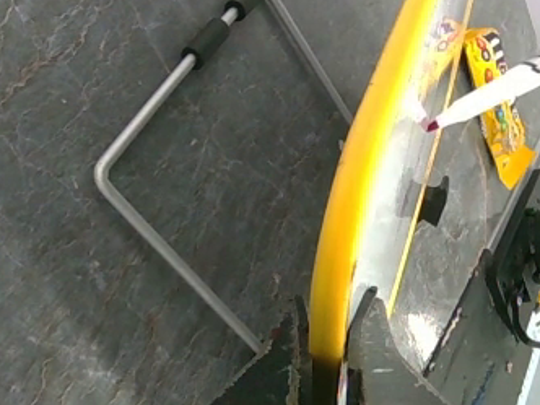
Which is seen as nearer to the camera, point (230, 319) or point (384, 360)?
point (384, 360)

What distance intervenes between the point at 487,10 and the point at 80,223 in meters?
0.490

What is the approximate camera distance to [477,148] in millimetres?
511

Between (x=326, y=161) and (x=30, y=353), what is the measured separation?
18.6 cm

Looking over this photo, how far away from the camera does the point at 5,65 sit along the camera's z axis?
21.3 centimetres

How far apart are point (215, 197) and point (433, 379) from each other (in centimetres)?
20.4

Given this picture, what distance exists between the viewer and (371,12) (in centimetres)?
40.8

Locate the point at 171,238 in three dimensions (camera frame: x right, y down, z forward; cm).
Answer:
(-3.7, 1.4, 25.1)

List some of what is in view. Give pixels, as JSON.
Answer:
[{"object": "bent wire stand", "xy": [139, 119]}]

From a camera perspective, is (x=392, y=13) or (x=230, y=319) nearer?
(x=230, y=319)

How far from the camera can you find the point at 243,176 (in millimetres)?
289

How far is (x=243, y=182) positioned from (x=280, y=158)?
0.031 metres

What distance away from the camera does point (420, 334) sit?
38.7 centimetres

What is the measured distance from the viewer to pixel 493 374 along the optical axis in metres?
0.458

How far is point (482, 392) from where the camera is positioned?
0.438 m

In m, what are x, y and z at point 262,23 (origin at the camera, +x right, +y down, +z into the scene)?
(-0.003, -0.087, 0.319)

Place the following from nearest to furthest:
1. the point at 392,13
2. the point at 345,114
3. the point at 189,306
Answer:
1. the point at 189,306
2. the point at 345,114
3. the point at 392,13

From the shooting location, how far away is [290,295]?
29.8 centimetres
